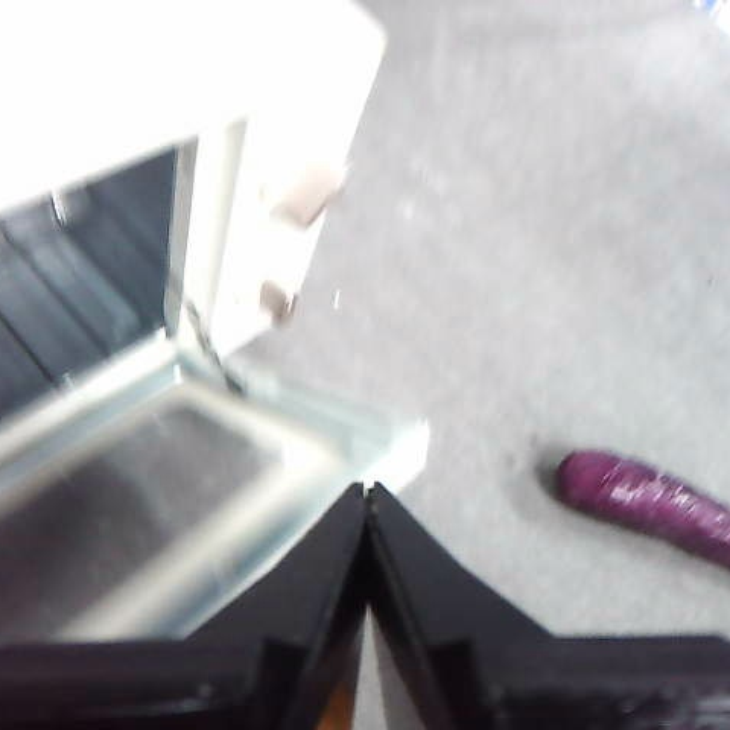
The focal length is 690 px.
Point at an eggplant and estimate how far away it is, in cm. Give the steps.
Position in the image: (613, 487)
Edges: (672, 543), (694, 489)
Size in pixels = √((694 − 672)² + (543 − 489)²) = 58 px
Actual size ≈ 3.6 cm
Depth = focal length × actual size / size in pixels = 690 × 3.6 / 58 = 42.8 cm
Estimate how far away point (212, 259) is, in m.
0.291
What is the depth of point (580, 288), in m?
0.526
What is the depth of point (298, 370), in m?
0.424
